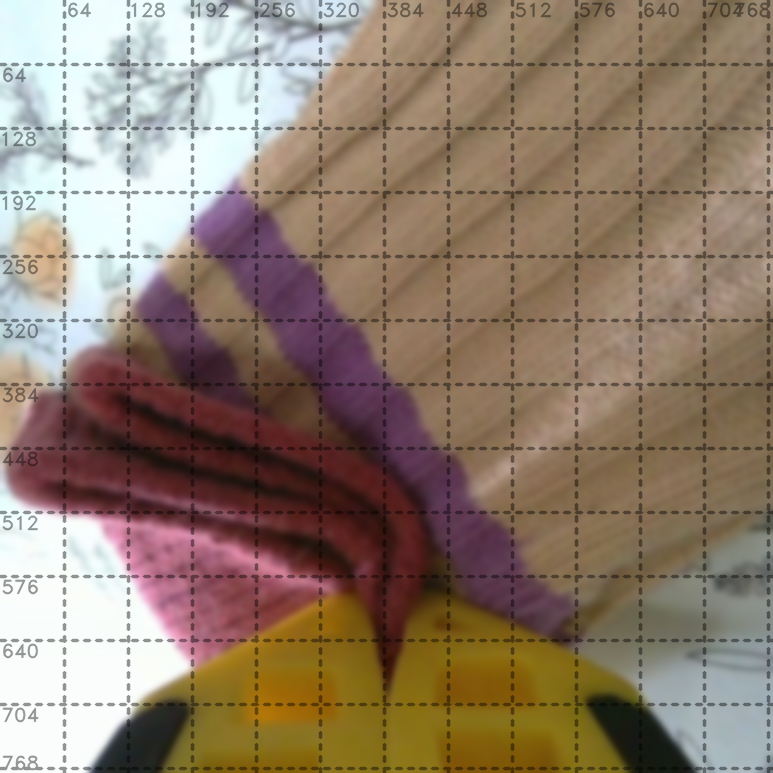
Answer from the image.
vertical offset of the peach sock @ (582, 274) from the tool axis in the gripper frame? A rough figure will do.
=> I'd say 53 mm up.
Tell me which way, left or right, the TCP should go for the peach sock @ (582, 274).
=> My answer: right.
